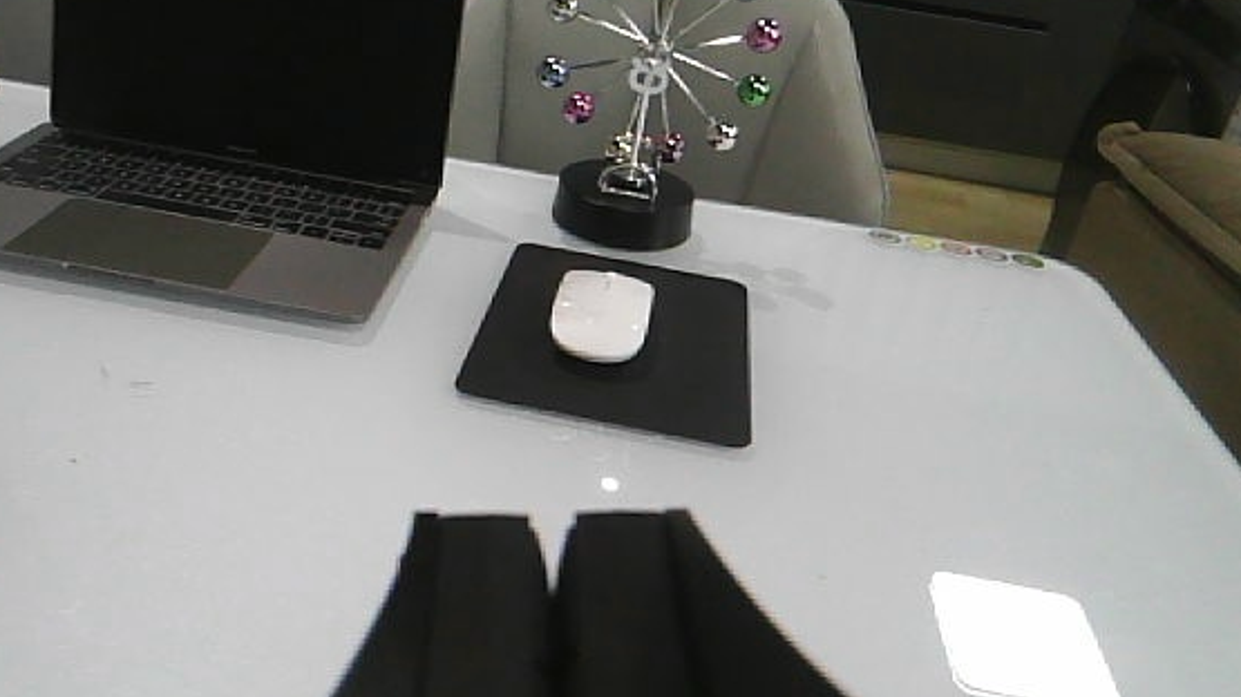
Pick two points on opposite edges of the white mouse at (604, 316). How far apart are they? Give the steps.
Actual size ≈ 5.5 cm
Opposite edges: (554, 308), (646, 324)
Size in the image = sqrt((646 - 554)^2 + (324 - 308)^2) = 93 px
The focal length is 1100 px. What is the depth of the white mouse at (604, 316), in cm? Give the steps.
Distance = focal length * actual size / size in the image = 1100 * 5.5 / 93 = 65.1 cm
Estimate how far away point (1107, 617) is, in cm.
50.8
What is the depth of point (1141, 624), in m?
0.51
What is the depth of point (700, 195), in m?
1.05
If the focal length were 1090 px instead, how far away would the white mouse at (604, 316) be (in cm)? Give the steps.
Distance = focal length * actual size / size in the image = 1090 * 5.5 / 93 = 64.5 cm
